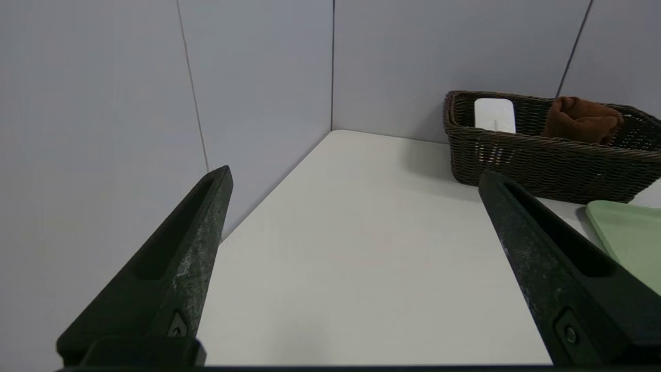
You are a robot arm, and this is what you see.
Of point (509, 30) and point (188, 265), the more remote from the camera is point (509, 30).
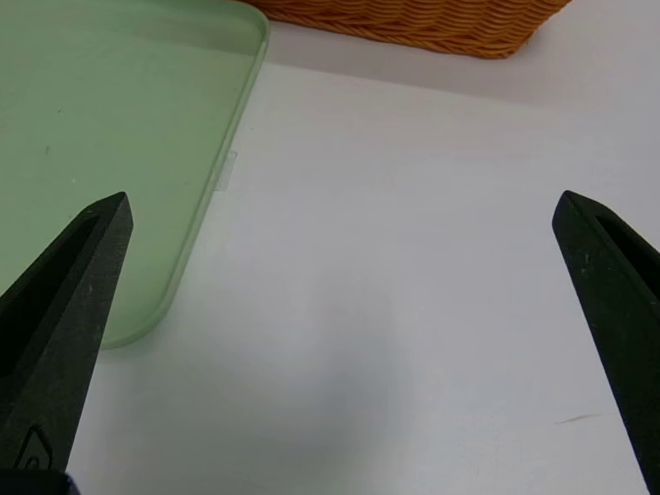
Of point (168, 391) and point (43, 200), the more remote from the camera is point (43, 200).
